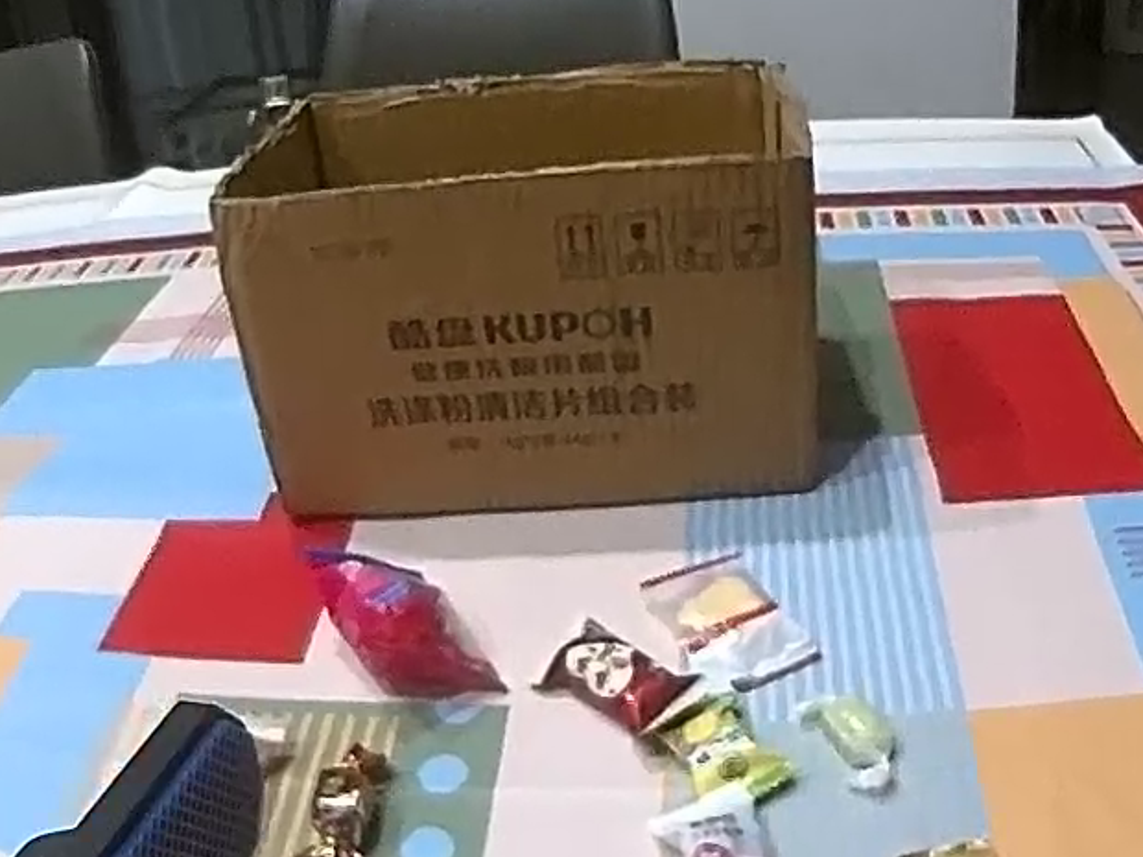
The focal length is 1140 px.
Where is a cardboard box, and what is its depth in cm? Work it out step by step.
Position in the image: (522, 288)
Endpoints: (232, 317), (813, 269)
Size in pixels = sqrt((813 - 232)^2 + (317 - 269)^2) = 583 px
True size ≈ 23.0 cm
Distance = focal length * true size / size in pixels = 1140 * 23.0 / 583 = 45.0 cm
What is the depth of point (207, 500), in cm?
49.7
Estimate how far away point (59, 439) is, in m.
0.548
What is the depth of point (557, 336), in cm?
43.3
